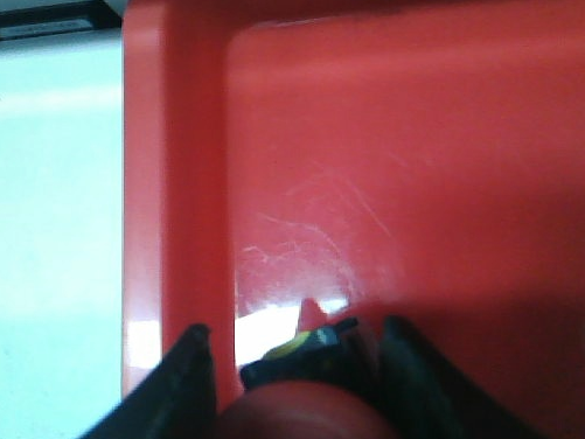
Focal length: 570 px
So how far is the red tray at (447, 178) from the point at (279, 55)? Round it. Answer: Roughly 0.07 meters
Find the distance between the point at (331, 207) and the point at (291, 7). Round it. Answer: Roughly 0.07 meters
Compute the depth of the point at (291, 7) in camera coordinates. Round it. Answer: Roughly 0.19 meters
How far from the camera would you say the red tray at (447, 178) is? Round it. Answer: Roughly 0.18 meters
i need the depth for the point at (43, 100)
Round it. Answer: Roughly 0.21 meters
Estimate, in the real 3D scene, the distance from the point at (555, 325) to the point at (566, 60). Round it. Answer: Roughly 0.08 meters
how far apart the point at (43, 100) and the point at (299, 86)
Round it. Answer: Roughly 0.09 meters
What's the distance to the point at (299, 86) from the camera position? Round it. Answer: Roughly 0.19 meters
